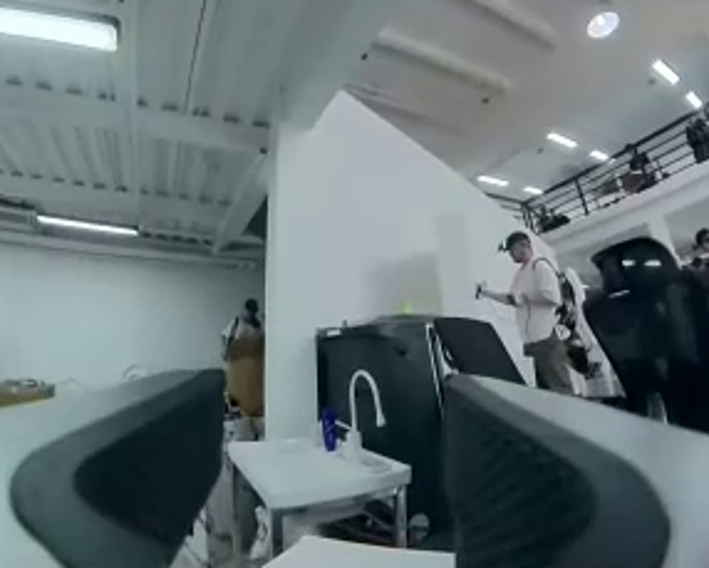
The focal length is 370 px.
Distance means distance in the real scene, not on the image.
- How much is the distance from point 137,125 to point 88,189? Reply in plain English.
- Somewhere around 1.85 m.
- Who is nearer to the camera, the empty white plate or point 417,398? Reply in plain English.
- I can't see the empty white plate here.
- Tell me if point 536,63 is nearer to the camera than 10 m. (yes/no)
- yes
